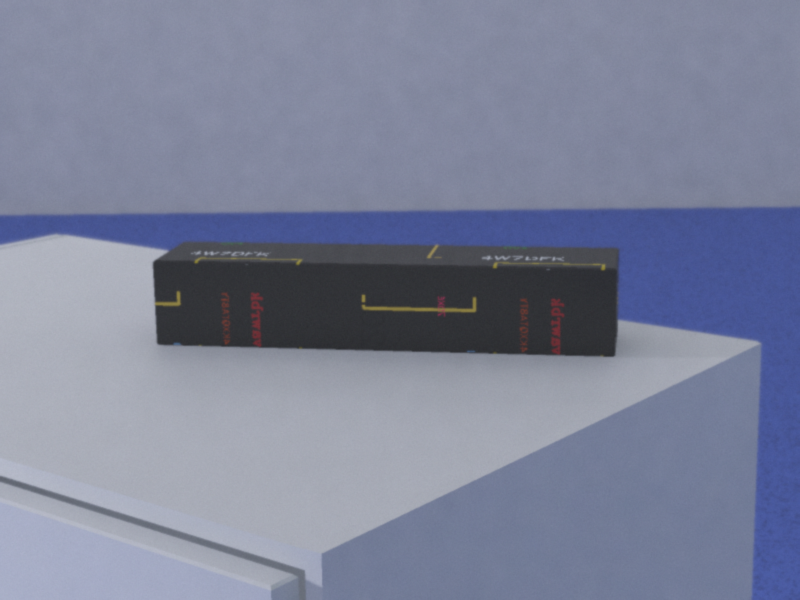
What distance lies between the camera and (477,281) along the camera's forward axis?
0.66 m

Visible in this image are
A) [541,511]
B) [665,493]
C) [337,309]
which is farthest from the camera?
[337,309]

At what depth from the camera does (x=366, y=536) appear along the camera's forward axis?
18.24 inches

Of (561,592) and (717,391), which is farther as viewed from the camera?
(717,391)

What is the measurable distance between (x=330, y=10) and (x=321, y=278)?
12.200 feet

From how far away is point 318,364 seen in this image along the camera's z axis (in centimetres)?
65.3

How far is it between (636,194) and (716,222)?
1.017 ft

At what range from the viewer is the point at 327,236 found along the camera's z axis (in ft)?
13.26

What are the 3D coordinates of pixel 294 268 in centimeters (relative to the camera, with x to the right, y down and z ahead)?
(-4.6, -1.4, 67.0)

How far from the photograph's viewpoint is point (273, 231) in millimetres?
4127

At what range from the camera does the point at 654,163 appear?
4.36m

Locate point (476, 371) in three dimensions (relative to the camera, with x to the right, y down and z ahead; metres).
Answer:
(0.032, 0.030, 0.638)

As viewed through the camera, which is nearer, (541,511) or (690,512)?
(541,511)

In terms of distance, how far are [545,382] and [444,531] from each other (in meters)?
0.14

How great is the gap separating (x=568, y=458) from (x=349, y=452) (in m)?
0.08

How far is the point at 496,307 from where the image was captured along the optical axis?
2.162ft

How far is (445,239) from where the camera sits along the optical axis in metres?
3.97

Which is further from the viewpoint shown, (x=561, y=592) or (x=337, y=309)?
(x=337, y=309)

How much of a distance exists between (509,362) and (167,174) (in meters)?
3.85

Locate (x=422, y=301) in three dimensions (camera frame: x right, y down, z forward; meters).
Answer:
(0.010, 0.001, 0.664)

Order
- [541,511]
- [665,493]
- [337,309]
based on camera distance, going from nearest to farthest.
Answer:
1. [541,511]
2. [665,493]
3. [337,309]

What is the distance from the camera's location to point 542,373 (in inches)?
24.93

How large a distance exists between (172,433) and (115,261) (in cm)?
33.3
